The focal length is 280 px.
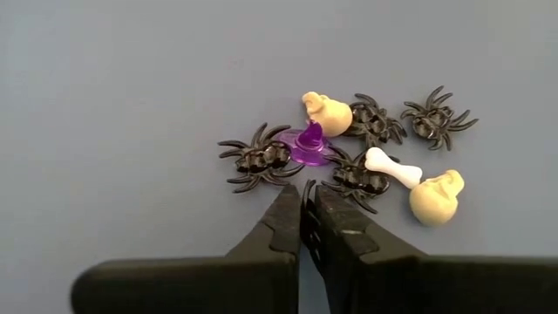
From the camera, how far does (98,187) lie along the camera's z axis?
10.7 cm

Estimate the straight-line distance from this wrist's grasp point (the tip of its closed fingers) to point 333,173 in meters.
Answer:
0.017

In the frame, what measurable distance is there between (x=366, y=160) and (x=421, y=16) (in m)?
0.092

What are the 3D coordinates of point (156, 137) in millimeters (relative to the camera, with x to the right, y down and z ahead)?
(-50, -8, 115)

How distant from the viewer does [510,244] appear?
0.357ft

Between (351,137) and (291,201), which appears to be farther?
(351,137)

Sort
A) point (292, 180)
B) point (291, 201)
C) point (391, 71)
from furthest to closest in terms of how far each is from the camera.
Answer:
point (391, 71), point (292, 180), point (291, 201)

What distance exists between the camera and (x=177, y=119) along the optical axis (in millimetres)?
118

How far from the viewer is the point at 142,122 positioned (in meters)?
0.117

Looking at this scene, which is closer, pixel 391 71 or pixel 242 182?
pixel 242 182

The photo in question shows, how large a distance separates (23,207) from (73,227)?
0.020m

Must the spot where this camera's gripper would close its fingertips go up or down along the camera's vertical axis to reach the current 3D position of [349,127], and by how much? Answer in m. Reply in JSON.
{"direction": "up", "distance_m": 0.031}

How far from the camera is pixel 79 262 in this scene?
0.320 ft

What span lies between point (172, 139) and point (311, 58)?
2.88 inches

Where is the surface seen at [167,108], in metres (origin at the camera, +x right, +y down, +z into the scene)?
(-0.047, -0.020, 0.120)

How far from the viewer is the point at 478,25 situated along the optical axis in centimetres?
14.8

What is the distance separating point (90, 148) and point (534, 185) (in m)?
0.183

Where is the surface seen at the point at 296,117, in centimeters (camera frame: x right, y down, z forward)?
(0.8, -1.7, 12.2)

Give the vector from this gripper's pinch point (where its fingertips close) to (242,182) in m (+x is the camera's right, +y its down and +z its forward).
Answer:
(-0.025, -0.009, 0.001)

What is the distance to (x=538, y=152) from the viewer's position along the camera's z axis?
0.124m

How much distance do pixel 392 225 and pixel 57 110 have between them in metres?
0.143

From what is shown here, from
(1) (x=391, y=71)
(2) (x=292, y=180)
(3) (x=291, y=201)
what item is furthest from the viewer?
(1) (x=391, y=71)

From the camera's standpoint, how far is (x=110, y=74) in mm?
124

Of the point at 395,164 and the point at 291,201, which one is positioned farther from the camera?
the point at 395,164

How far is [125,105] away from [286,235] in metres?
0.093

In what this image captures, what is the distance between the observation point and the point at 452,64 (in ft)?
0.451

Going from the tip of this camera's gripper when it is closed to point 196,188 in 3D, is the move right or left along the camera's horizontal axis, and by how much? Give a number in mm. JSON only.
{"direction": "left", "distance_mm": 42}
